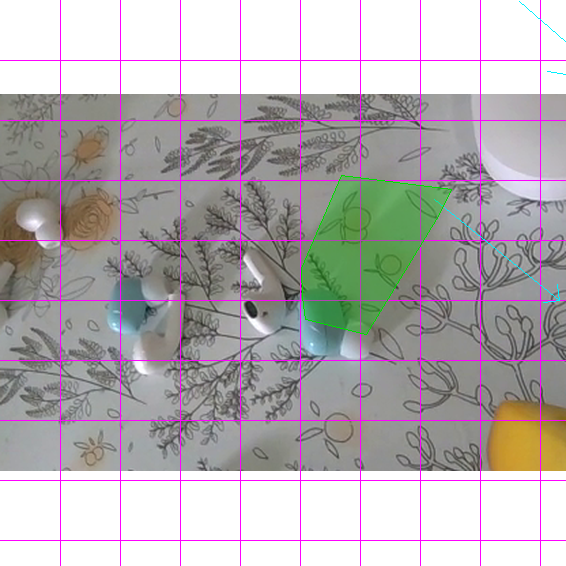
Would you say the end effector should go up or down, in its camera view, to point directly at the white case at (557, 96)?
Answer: up
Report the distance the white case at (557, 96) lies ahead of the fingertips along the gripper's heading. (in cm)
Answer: 7.6 centimeters
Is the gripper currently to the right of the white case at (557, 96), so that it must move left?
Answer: nope
